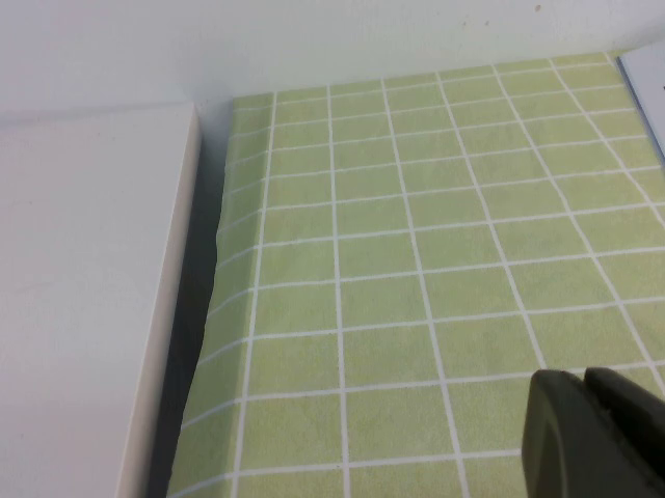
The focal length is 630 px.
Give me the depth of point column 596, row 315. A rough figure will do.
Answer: It's roughly 13 inches from the lens.
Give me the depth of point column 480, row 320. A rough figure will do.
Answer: It's roughly 13 inches from the lens.
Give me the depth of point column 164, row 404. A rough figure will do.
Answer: It's roughly 15 inches from the lens.
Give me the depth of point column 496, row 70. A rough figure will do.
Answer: It's roughly 23 inches from the lens.
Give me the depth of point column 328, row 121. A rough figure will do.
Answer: It's roughly 21 inches from the lens.
